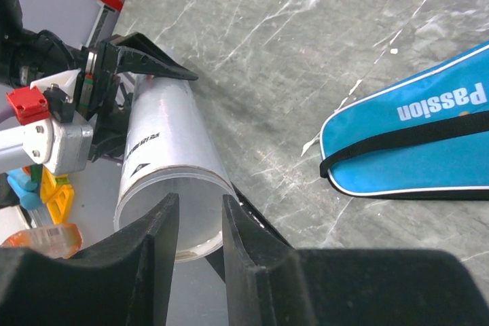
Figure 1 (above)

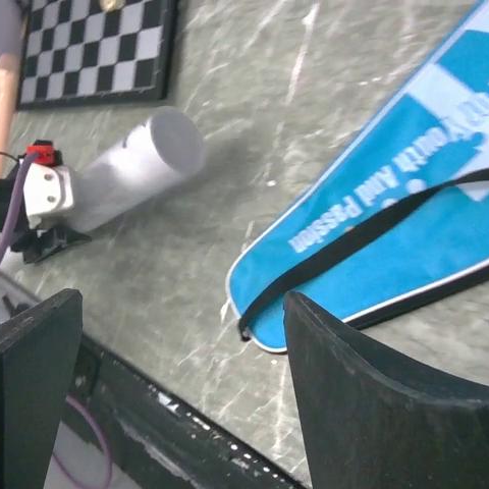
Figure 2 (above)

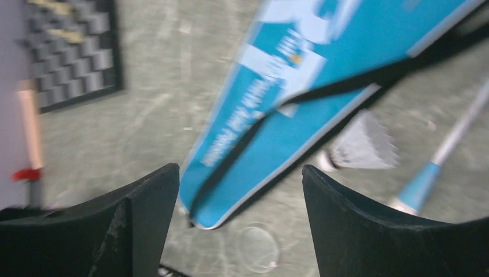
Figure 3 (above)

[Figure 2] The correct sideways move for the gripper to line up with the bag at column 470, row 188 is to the right.
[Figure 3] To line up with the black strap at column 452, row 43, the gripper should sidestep right.
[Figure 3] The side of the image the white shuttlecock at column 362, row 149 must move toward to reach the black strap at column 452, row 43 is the right.
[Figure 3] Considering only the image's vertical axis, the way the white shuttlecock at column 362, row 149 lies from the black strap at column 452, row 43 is down.
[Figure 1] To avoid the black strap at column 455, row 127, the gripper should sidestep left.
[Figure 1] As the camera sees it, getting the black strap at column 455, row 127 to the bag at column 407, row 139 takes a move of 3.1 centimeters left, 1.0 centimeters down and 2.2 centimeters forward.
